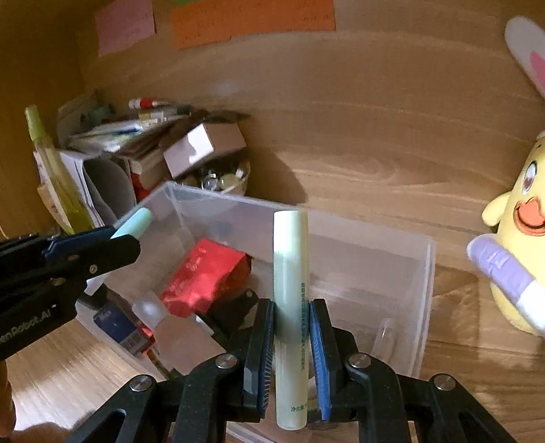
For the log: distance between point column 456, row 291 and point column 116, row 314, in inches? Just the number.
11.9
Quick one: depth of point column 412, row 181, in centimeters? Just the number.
27.8
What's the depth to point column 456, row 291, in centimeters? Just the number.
21.4
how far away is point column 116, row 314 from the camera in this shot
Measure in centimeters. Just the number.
18.8
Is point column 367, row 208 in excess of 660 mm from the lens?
Nope.
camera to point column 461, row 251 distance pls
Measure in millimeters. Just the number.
251
